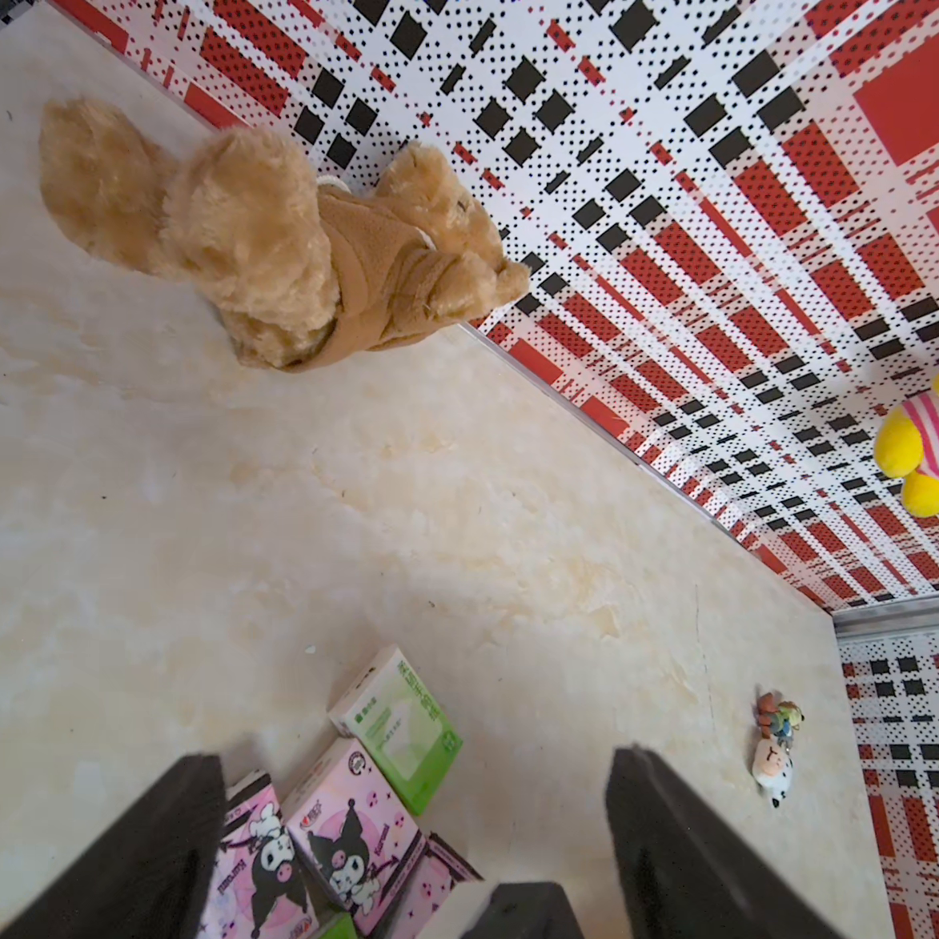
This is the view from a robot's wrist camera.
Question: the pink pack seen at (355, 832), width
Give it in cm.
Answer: 7.6 cm

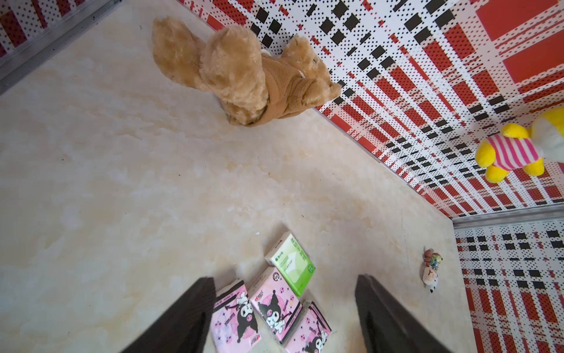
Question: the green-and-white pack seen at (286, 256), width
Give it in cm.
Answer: 5.0 cm

